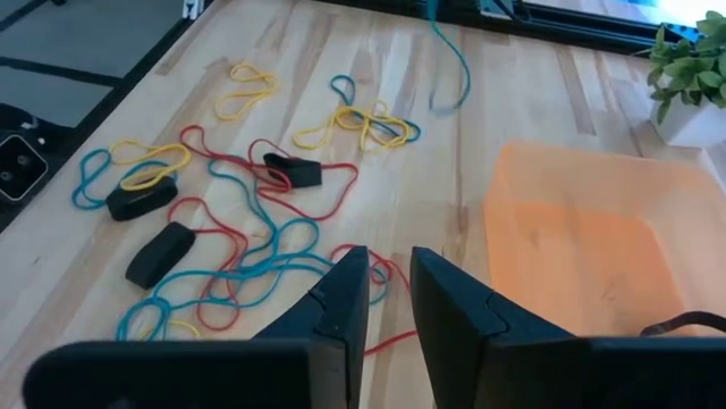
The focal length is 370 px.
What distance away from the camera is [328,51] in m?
0.49

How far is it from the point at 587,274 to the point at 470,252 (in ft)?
0.34

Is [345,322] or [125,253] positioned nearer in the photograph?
[345,322]

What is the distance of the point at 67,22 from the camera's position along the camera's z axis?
6.367 ft

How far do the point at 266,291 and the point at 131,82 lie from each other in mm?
311

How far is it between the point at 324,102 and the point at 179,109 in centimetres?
15.9

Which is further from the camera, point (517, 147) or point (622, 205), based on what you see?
point (622, 205)

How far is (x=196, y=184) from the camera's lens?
345 millimetres

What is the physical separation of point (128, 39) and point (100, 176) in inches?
78.87

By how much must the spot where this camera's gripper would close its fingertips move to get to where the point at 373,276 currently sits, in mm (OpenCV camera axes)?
(-1, 42, 197)

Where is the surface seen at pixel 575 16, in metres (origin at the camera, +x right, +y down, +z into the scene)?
(0.335, -0.291, 0.573)

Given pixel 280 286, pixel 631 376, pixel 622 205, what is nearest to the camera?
pixel 631 376

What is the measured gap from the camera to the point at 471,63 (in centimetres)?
50.6

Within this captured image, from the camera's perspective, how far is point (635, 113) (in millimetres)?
469

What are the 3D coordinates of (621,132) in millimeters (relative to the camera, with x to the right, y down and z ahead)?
(313, -85, 443)

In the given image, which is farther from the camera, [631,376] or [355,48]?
[355,48]

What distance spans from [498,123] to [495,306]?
40.4 centimetres

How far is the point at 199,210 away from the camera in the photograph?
1.081 ft

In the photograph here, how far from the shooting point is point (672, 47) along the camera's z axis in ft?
1.34

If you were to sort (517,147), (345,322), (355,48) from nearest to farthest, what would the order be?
(345,322) → (517,147) → (355,48)

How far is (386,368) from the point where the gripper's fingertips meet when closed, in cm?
18.5

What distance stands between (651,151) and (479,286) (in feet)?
1.56

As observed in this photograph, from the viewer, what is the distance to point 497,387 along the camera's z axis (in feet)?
0.19

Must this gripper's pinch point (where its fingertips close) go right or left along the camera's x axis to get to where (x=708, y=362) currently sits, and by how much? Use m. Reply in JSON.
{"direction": "right", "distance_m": 0.023}

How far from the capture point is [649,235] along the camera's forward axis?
35.2 cm

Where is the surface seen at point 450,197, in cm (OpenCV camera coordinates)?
(8.7, -0.6, 36.2)

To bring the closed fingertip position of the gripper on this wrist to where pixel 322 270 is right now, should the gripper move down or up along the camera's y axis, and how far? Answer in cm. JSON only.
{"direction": "down", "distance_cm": 3.7}
